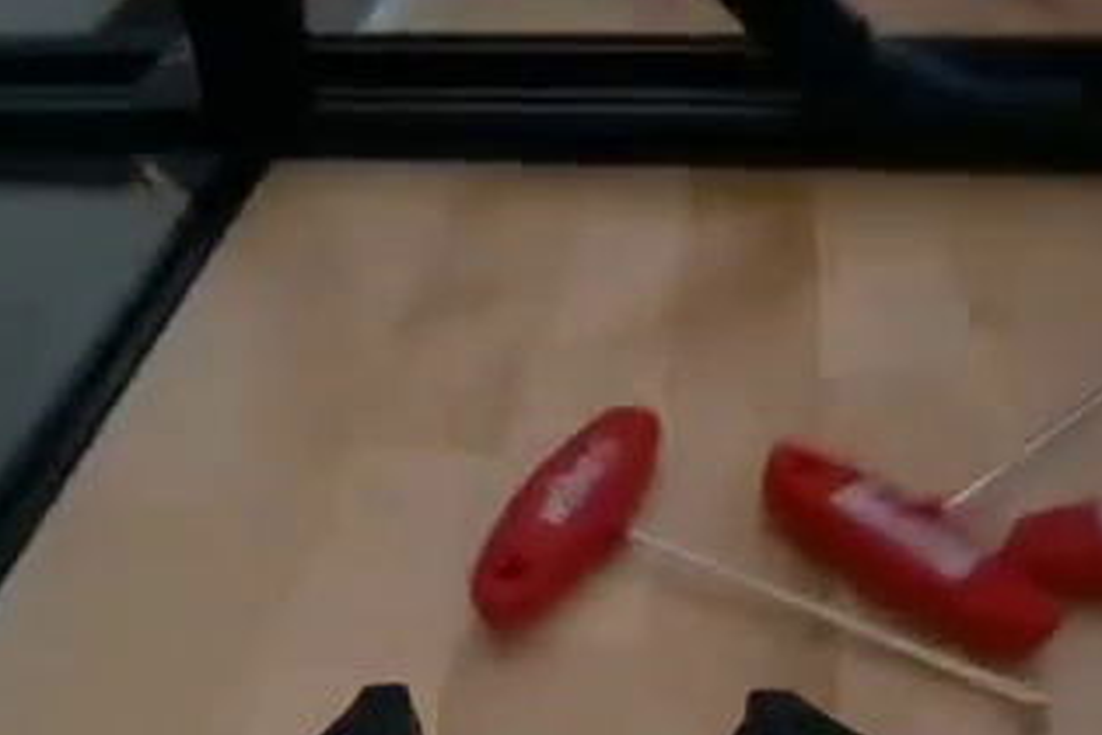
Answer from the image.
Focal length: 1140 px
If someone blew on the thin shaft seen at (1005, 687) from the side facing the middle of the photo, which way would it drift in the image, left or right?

right

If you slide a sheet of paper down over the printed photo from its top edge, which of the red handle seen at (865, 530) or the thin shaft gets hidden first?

the red handle

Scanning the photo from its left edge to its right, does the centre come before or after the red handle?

before

